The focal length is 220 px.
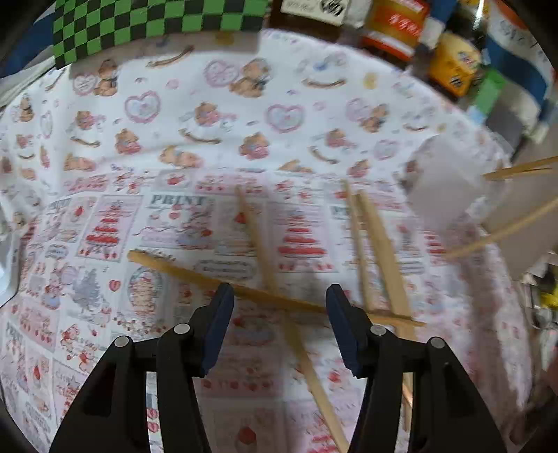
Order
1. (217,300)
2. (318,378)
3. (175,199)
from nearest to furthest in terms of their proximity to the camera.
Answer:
(217,300) → (318,378) → (175,199)

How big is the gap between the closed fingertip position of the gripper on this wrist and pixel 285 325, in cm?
2.8

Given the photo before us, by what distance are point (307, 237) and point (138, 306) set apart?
145 mm

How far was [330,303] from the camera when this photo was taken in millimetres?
104

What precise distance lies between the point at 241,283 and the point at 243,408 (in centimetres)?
8.7

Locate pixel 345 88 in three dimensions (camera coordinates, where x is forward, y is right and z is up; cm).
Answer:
(15.8, 6.2, 13.3)

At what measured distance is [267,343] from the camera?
0.12 m

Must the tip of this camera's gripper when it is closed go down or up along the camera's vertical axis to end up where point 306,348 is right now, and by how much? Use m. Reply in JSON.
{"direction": "down", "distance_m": 0.042}

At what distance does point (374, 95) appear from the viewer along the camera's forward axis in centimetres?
16.3

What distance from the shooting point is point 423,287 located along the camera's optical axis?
0.17 meters

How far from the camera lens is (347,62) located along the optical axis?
135mm

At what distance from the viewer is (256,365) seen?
114 millimetres

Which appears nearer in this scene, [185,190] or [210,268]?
[210,268]

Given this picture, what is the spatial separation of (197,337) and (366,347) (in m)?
0.06

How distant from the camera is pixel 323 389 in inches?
4.31

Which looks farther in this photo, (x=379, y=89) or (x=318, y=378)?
(x=379, y=89)

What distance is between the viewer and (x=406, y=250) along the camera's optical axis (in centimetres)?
19.7

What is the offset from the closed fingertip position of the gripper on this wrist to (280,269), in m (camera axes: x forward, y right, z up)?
(0.029, 0.002, 0.007)

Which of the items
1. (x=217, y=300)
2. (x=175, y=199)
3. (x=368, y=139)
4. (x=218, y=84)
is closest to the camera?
(x=217, y=300)

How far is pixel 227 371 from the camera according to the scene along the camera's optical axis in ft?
0.35

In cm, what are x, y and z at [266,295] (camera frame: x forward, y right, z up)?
(14.4, -0.8, -4.4)

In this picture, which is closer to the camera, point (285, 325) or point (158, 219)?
point (285, 325)

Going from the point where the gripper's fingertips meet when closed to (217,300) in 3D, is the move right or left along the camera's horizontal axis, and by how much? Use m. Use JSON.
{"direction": "left", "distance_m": 0.028}

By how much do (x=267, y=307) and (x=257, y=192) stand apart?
11.1 centimetres

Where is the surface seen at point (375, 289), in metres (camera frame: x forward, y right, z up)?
(0.163, 0.082, -0.048)

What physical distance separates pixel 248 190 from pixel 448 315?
9.58 inches

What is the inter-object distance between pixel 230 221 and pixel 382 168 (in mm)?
205
